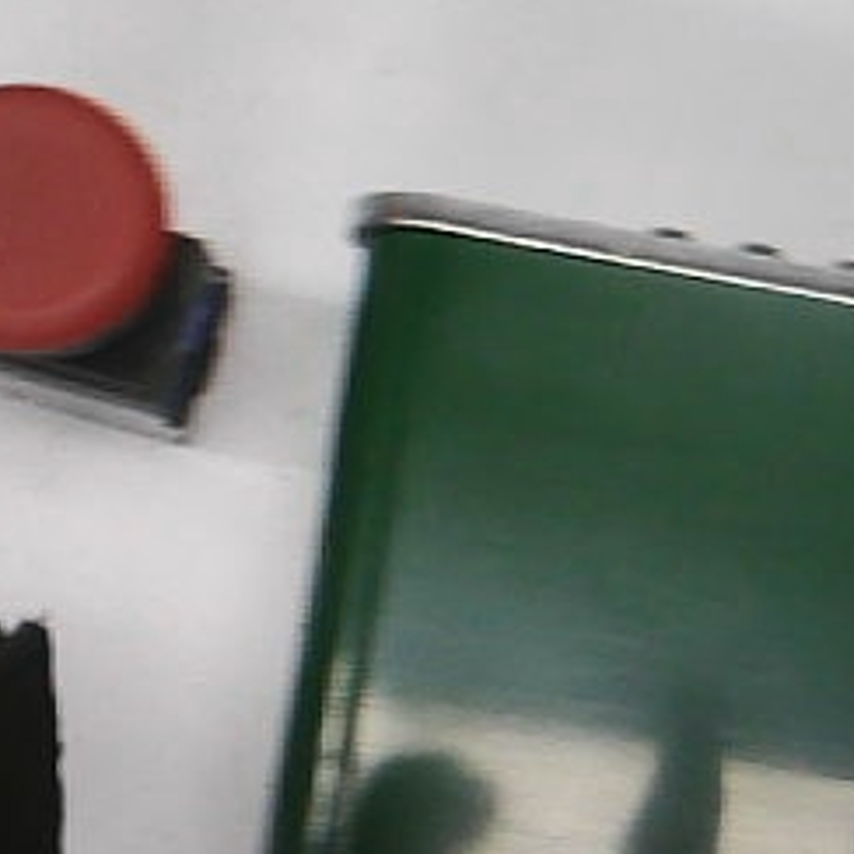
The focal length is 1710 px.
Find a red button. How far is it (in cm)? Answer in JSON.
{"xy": [22, 211], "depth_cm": 23.3}
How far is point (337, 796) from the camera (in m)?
0.226
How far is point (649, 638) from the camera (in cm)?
23.5
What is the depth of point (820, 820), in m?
0.231
